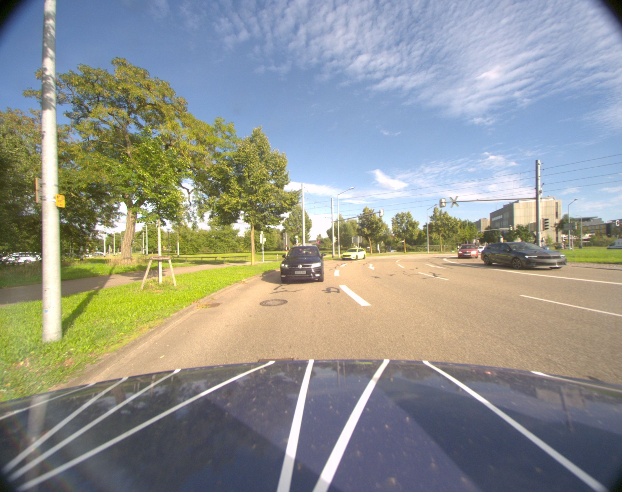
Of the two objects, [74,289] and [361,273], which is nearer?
[74,289]

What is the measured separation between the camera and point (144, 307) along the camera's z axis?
19.4 feet

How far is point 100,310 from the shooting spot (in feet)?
19.0

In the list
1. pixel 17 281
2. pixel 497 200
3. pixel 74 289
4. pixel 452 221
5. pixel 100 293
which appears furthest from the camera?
pixel 452 221

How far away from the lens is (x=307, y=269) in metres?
9.62

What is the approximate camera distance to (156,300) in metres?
6.66

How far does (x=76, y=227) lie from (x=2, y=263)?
4.65m

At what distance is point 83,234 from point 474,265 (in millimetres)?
33737

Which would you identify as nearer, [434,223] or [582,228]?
[434,223]

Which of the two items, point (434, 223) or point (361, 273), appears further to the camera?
point (434, 223)

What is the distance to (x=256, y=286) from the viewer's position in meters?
9.97

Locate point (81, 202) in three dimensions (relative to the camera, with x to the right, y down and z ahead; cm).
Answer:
(-1746, -334, 1705)

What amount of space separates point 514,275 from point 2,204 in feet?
73.0

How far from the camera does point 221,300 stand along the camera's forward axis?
24.7 ft

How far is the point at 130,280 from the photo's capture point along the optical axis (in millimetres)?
11811

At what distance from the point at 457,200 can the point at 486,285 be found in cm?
1897

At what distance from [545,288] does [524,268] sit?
6.80 metres

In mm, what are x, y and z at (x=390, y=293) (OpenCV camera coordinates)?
(2724, 1622, 7613)

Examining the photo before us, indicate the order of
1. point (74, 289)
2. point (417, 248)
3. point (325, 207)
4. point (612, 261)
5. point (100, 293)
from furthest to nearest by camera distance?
point (417, 248) → point (325, 207) → point (612, 261) → point (74, 289) → point (100, 293)

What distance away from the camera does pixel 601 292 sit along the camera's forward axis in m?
6.57

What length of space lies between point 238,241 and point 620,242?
292 ft

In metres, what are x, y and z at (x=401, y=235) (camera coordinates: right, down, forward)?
(19.80, -2.31, 48.71)

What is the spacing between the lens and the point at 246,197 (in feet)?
49.7
